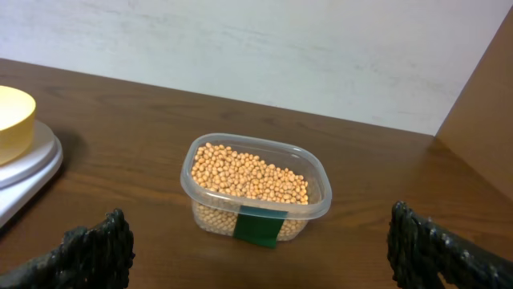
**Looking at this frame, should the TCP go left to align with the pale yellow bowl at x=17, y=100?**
Yes

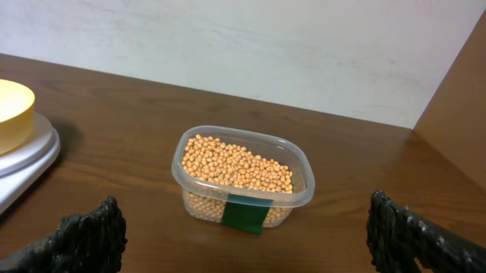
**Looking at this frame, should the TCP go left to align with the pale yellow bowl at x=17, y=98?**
Yes

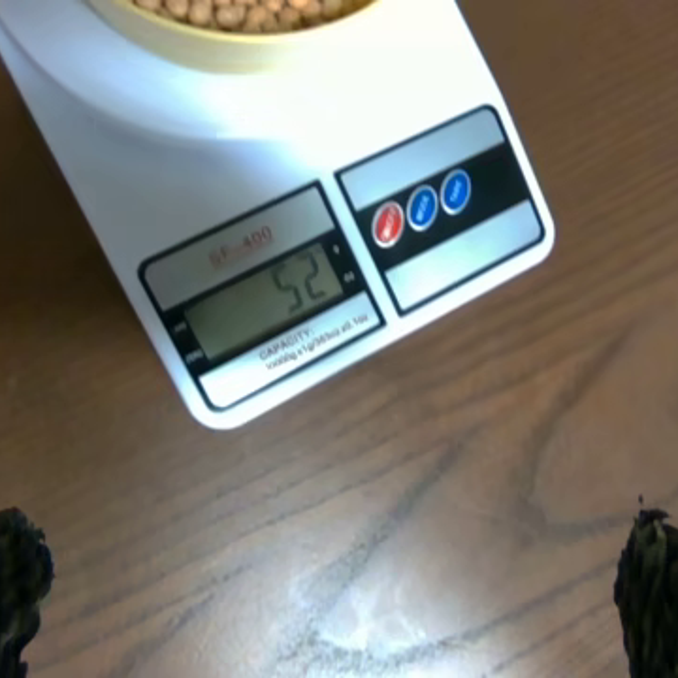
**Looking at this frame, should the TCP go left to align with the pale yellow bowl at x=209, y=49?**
Yes

